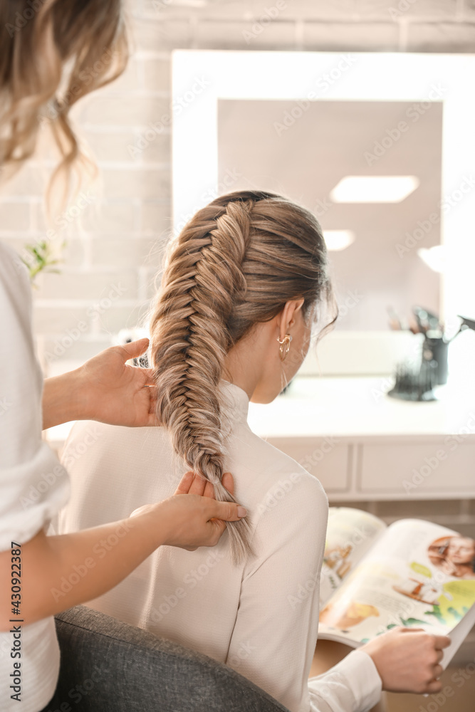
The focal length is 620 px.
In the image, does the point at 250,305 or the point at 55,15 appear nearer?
the point at 55,15

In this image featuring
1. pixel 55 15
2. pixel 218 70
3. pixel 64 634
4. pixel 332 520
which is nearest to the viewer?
pixel 55 15

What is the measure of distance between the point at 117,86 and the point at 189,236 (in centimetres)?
106

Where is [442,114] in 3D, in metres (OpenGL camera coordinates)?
(0.60, 0.71, -1.80)

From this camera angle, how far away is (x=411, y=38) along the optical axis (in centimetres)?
172

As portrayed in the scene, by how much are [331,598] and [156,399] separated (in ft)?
1.96

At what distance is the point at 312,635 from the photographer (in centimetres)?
73

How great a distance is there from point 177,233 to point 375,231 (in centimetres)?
110

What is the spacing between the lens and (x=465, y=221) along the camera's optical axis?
6.14ft

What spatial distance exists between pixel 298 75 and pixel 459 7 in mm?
482

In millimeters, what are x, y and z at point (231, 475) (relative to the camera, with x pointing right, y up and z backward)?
(-7, -141, -728)

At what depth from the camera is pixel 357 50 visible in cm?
172

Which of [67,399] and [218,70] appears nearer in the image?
[67,399]

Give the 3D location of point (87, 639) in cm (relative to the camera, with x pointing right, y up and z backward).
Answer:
(-15, -29, -63)

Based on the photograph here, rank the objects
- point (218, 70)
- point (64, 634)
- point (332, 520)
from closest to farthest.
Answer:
point (64, 634)
point (332, 520)
point (218, 70)

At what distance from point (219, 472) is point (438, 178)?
1.43 metres

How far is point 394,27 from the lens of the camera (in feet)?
5.61

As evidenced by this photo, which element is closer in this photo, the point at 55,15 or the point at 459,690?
the point at 55,15

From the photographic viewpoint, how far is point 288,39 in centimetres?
169

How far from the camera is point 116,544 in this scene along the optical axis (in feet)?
1.71

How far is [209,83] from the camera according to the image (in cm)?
170

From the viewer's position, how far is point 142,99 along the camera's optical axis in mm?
1671

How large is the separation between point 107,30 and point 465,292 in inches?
63.8
